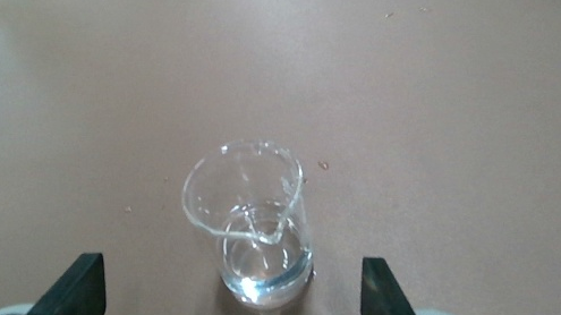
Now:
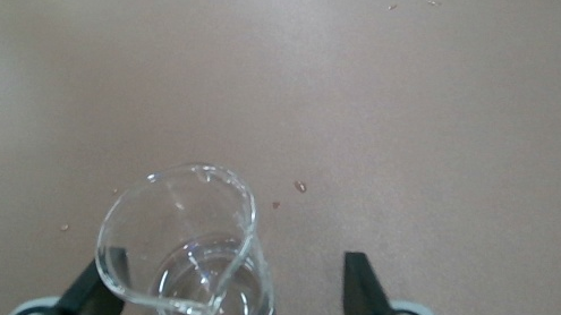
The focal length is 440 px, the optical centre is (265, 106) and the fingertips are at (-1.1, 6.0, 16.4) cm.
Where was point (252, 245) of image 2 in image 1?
[299, 197]
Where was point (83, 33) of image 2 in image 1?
[114, 49]
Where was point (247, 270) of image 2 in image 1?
[289, 229]
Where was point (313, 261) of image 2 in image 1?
[339, 221]
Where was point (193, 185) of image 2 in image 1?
[249, 157]
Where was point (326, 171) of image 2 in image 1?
[344, 152]
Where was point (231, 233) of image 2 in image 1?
[279, 196]
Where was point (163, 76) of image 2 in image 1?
[193, 82]
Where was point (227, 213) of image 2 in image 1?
[275, 179]
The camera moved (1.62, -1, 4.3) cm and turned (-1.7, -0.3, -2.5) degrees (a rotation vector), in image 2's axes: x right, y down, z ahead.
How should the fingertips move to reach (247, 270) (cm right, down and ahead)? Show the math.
Match in image 1: (289, 229)
Lens distortion: small
Without the rotation = (289, 229) rotated by (1.7, 0.3, 2.5) degrees = (286, 216)
Shift in y = 216 − 270 = -54 px
Pixels from centre = 216 − 106 = 110 px
Depth = (focal length × move down − pixels from centre × move ahead) / shift = (440 × (-1) − 110 × 4.3) / (-54) = (-440 − 473) / (-54) = -913 / (-54) = 16.9 cm
Right of the camera = (x − centre x) × depth / focal length = (247 − 265) × 16.9 / 440 = -0.7 cm
Down from the camera = (y − centre y) × depth / focal length = (270 − 106) × 16.9 / 440 = 6.3 cm
Offset = (right, down, depth) − fingertips = (-0.7, 6.3, 16.9) − (-1.1, 6.0, 16.4) = (0.4, 0.3, 0.5) cm
Between the fingers? yes
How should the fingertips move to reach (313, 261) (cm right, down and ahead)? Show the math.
Match in image 1: (339, 221)
Lens distortion: small
Without the rotation = (339, 221) rotated by (1.7, 0.3, 2.5) degrees = (336, 210)
Shift in y = 210 − 261 = -51 px
Pixels from centre = 210 − 106 = 104 px
Depth = (focal length × move down − pixels from centre × move ahead) / shift = (440 × (-1) − 104 × 4.3) / (-51) = (-440 − 447.2) / (-51) = -887.2 / (-51) = 17.4 cm
Right of the camera = (x − centre x) × depth / focal length = (313 − 265) × 17.4 / 440 = 1.9 cm
Down from the camera = (y − centre y) × depth / focal length = (261 − 106) × 17.4 / 440 = 6.1 cm
Offset = (right, down, depth) − fingertips = (1.9, 6.1, 17.4) − (-1.1, 6.0, 16.4) = (3.0, 0.1, 1.0) cm
Between the fingers? maybe
